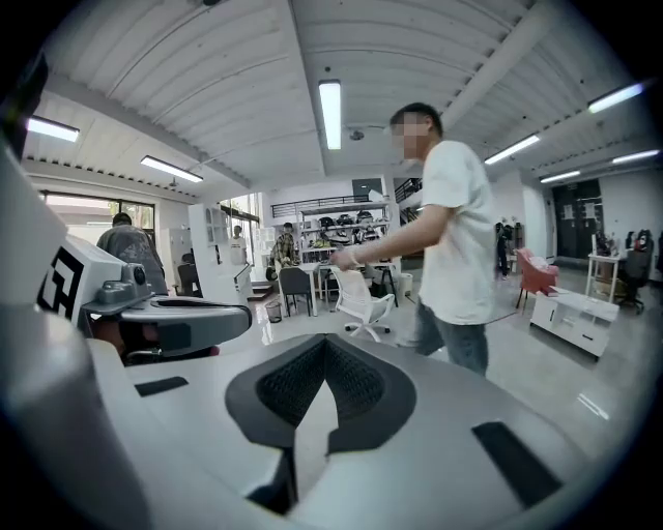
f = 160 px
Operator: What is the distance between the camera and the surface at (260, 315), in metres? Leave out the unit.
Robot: 2.50
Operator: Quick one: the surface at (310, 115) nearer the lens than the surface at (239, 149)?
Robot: Yes.
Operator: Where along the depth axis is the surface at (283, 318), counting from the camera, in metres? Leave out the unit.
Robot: 2.36
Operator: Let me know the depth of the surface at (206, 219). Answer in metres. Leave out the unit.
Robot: 2.01
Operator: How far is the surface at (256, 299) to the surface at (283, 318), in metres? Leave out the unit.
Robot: 1.24
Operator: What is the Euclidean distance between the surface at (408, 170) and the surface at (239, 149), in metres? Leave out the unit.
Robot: 3.71
